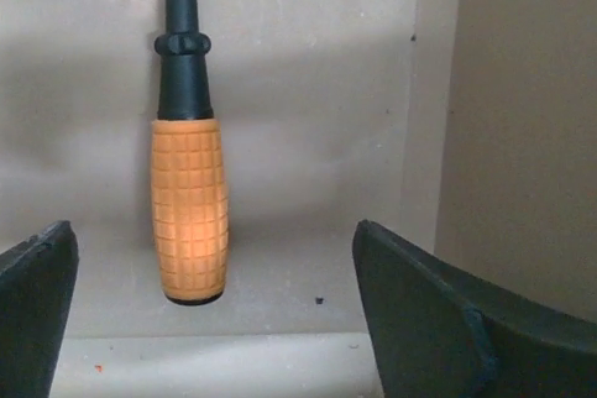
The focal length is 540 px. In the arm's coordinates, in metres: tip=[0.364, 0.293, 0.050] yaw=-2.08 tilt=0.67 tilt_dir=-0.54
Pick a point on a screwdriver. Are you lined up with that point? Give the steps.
Screwdriver: pixel (189, 207)
Going straight down, the gripper lands at: (217, 219)
Offset right in the picture ~ -0.008 m
Offset up in the picture ~ 0.005 m
Picture right, in the arm's axes = (cos(yaw), sin(yaw)) = (cos(-2.08), sin(-2.08)) = (-0.487, -0.873)
Picture up, in the arm's axes = (-sin(yaw), cos(yaw)) = (0.873, -0.487)
Move = offset right * picture right + offset up * picture up = -0.008 * (-0.487, -0.873) + 0.005 * (0.873, -0.487) = (0.008, 0.005) m
Goal = tip + move = (0.364, 0.293) + (0.008, 0.005) = (0.372, 0.298) m
Distance to move = sqrt(0.008**2 + 0.005**2) = 0.009 m
Lined up (within 0.02 m)? 0.009 < 0.02, so yes
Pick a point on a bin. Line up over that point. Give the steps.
Bin: pixel (6, 52)
Going straight down, the gripper lands at: (217, 219)
Offset right in the picture ~ -0.063 m
Offset up in the picture ~ 0.049 m
Picture right, in the arm's axes = (cos(yaw), sin(yaw)) = (cos(-2.08), sin(-2.08)) = (-0.487, -0.873)
Picture up, in the arm's axes = (-sin(yaw), cos(yaw)) = (0.873, -0.487)
Move = offset right * picture right + offset up * picture up = -0.063 * (-0.487, -0.873) + 0.049 * (0.873, -0.487) = (0.073, 0.031) m
Goal = tip + move = (0.364, 0.293) + (0.073, 0.031) = (0.437, 0.324) m
Distance to move = sqrt(0.073**2 + 0.031**2) = 0.079 m
Lined up before moving (within 0.02 m)? 0.079 >= 0.02, so no
